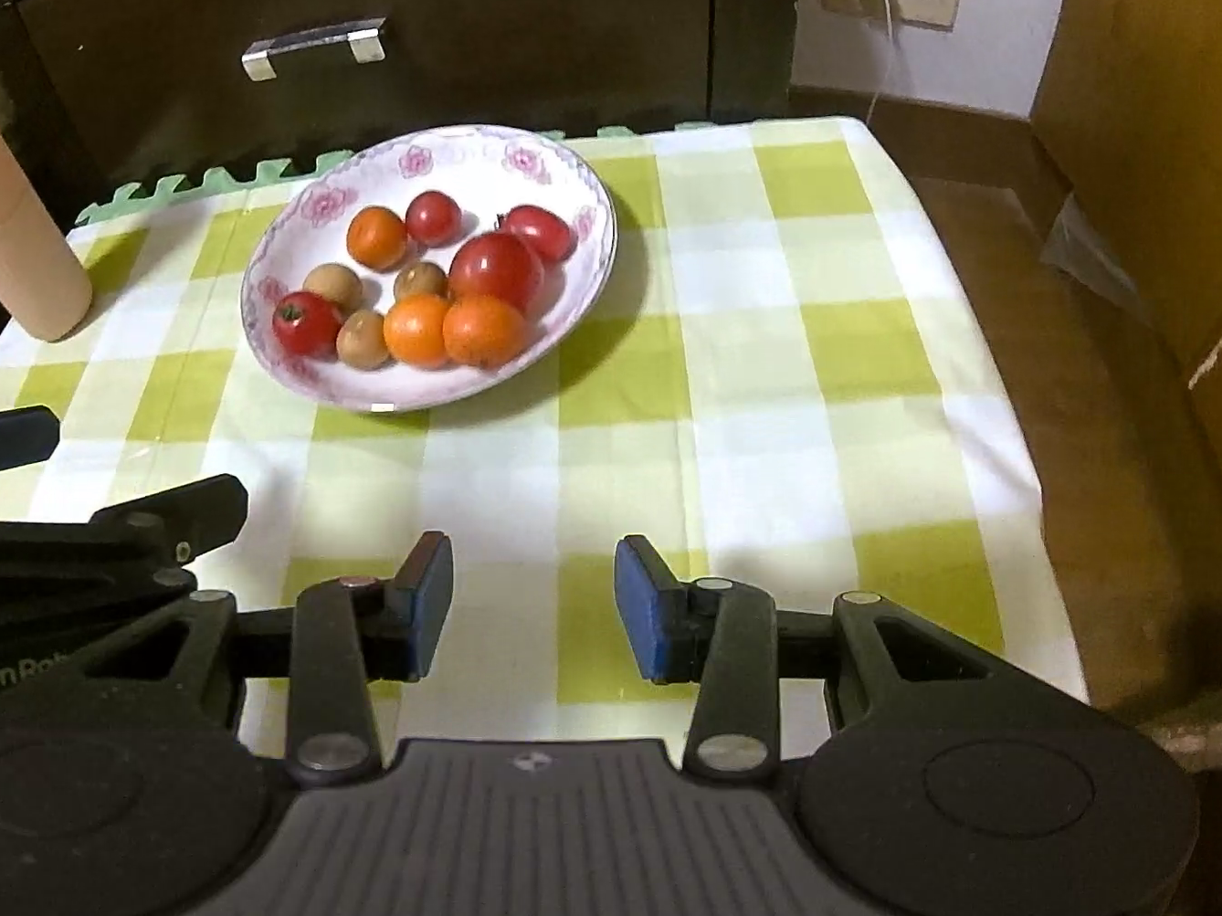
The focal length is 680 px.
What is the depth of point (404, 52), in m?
0.359
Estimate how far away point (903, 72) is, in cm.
67.9
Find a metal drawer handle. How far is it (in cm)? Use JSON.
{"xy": [360, 40], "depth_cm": 33.5}
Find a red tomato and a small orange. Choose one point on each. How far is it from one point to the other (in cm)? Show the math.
Red tomato: at (497, 262), depth ~ 28.1 cm
Small orange: at (416, 321), depth ~ 28.1 cm
Difference in the image plane ~ 4.2 cm
Depth difference = 28.1 - 28.1 = 0.0 cm
Straight-line distance = sqrt(difference in the image plane**2 + depth difference**2) = sqrt(4.2**2 + 0.0**2) = 4.2 cm
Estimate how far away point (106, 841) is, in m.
0.035
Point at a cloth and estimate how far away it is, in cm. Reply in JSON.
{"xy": [776, 394], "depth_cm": 27.4}
